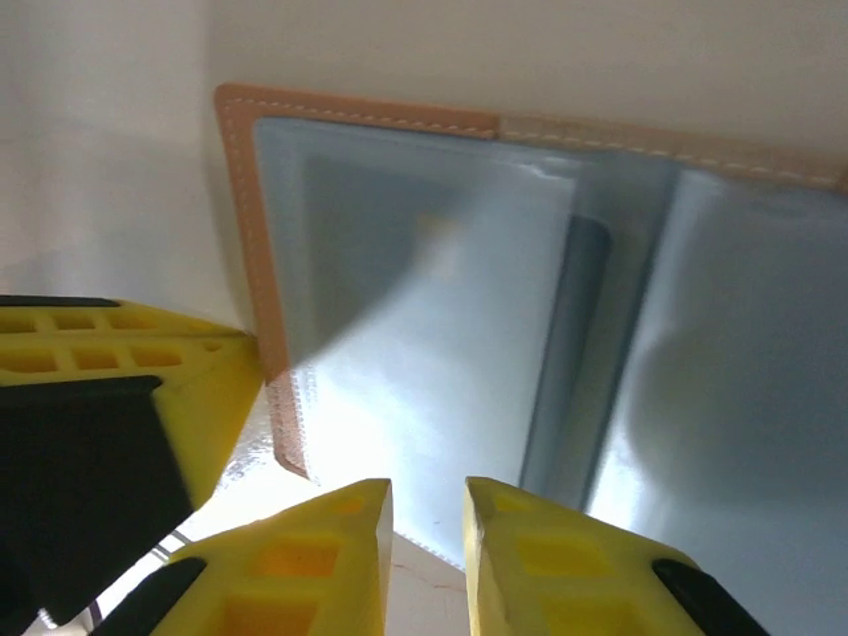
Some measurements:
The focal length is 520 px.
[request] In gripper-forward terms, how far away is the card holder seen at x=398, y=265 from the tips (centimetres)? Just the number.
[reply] 1.9
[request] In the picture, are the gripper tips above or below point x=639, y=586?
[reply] above
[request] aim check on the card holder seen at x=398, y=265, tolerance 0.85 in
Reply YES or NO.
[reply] NO
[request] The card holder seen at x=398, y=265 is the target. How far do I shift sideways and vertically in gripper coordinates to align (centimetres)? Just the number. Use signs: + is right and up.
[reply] (-0.6, 3.9)
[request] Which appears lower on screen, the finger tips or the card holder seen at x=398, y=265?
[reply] the finger tips
